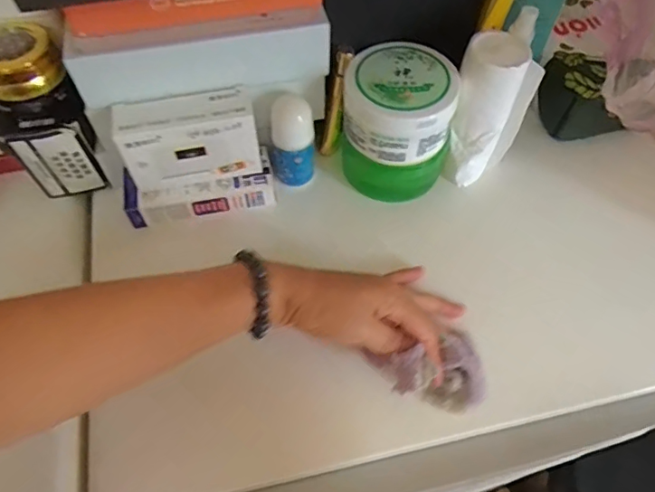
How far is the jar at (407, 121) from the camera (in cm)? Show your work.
Edge pixels: (400, 42), (400, 202)
Actual span ≈ 14.5 cm
Apparent span = 202 - 42 = 160 px
Focal length ≈ 510 px
Depth = focal length * actual span / apparent span = 510 * 14.5 / 160 = 46.2 cm
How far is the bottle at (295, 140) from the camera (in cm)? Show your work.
Edge pixels: (292, 93), (292, 186)
Actual span ≈ 8.4 cm
Apparent span = 186 - 93 = 93 px
Depth = focal length * actual span / apparent span = 510 * 8.4 / 93 = 46.1 cm
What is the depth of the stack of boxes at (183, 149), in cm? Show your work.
Edge pixels: (123, 177), (267, 152)
Actual span ≈ 12.7 cm
Apparent span = sqrt((267 - 123)^2 + (177 - 152)^2) = 146 px
Depth = focal length * actual span / apparent span = 510 * 12.7 / 146 = 44.4 cm
